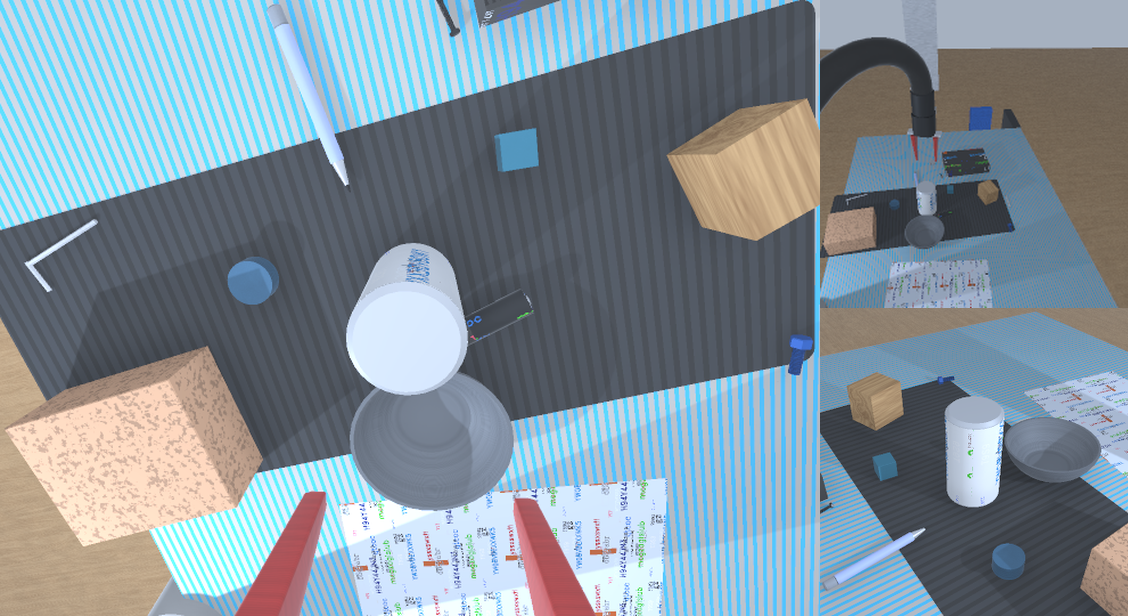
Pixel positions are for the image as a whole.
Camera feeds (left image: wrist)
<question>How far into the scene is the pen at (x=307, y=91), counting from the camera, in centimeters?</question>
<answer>31.2</answer>
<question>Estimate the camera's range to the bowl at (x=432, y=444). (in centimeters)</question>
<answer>40.2</answer>
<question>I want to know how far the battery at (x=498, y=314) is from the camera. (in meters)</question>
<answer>0.346</answer>
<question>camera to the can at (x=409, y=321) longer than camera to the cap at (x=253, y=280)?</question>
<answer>no</answer>
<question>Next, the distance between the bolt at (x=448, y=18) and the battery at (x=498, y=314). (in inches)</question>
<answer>8.0</answer>
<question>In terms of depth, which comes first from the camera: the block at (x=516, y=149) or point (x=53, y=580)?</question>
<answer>block at (x=516, y=149)</answer>
